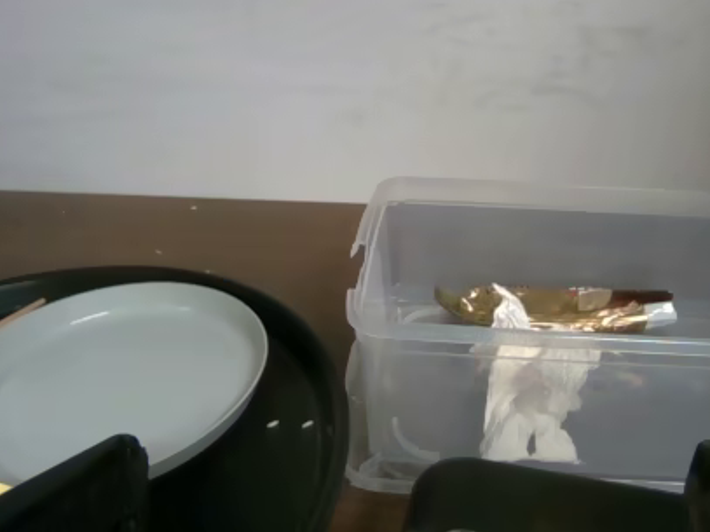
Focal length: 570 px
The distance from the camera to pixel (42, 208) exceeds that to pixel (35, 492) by 55.9 centimeters.
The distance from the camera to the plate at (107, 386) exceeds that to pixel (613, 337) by 13.5 centimeters.
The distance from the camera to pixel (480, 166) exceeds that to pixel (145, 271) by 12.5 centimeters.
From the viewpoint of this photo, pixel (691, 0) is 46.7 centimeters away.
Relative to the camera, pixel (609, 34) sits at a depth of 49.4 centimeters.
